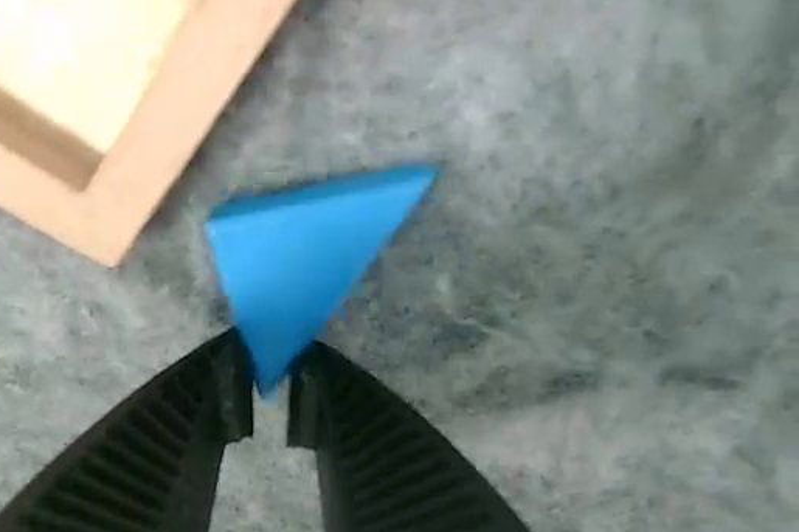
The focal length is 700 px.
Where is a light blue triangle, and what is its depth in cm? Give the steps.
Pixel: (311, 248)
Endpoints: (237, 194), (352, 283)
Size in pixels = √((352 − 237)² + (283 − 194)²) = 145 px
Physical size ≈ 2.3 cm
Depth = focal length × physical size / size in pixels = 700 × 2.3 / 145 = 11.1 cm
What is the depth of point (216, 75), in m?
0.091
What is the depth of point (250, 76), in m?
0.101
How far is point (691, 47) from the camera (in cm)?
9.5
